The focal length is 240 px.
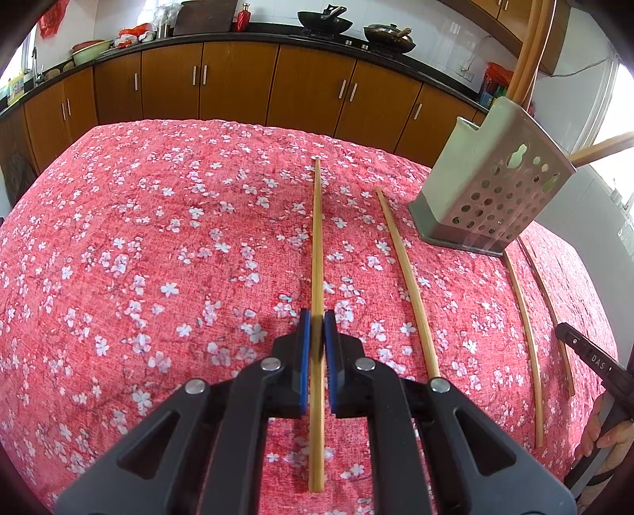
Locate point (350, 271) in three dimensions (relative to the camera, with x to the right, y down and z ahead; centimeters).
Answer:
(2.3, 0.9, 16.1)

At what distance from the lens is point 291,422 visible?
0.096 m

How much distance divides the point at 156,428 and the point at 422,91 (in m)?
1.489

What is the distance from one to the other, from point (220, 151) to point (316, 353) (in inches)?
8.30

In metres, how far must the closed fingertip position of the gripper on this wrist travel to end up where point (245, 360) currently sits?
0.043

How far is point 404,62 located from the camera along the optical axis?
125.8 centimetres

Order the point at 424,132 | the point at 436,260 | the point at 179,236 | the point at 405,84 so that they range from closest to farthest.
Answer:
the point at 179,236
the point at 436,260
the point at 405,84
the point at 424,132

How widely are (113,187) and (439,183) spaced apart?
0.293 meters

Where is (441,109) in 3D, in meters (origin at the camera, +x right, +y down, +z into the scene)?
(0.723, -0.860, 1.072)

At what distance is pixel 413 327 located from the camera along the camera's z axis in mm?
144

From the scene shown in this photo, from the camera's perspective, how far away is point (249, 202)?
0.596ft

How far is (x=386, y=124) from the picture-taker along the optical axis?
117.9 cm

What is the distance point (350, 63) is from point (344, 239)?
119.6 centimetres

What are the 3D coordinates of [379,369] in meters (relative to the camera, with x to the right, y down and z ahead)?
(0.022, 0.037, 0.075)

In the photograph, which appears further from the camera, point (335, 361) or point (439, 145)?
point (439, 145)

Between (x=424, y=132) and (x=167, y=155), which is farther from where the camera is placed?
(x=424, y=132)

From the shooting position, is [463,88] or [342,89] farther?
[463,88]

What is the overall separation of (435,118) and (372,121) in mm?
388

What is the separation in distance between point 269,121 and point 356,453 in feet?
4.512

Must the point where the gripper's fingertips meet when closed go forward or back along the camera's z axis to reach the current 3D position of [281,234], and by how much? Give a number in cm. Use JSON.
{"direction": "forward", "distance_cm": 3.7}

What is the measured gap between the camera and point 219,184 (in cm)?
18.7

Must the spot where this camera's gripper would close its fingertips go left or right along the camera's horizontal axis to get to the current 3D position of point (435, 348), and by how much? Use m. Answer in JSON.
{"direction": "right", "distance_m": 0.079}

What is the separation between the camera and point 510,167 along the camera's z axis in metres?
0.134

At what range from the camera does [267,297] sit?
0.135 meters

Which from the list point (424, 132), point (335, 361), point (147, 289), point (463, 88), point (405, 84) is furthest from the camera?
point (463, 88)

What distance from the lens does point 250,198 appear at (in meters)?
0.185

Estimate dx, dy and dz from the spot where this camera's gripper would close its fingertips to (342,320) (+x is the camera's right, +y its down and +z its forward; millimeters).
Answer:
(16, 1, 7)
